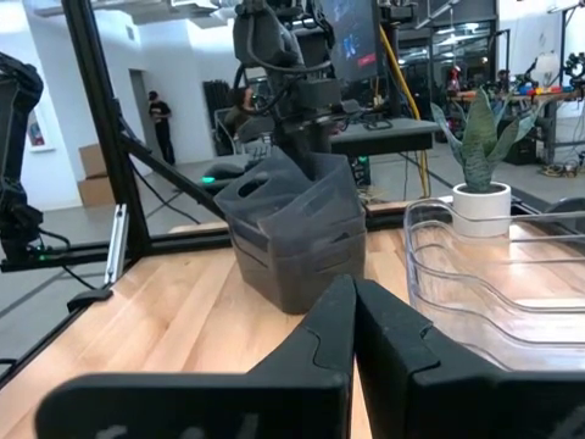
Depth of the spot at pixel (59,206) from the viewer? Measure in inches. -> 190.7 in
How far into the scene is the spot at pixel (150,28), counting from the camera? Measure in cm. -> 510.9 cm
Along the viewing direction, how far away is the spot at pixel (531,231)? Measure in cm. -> 62.2 cm
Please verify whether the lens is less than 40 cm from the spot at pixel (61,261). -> No
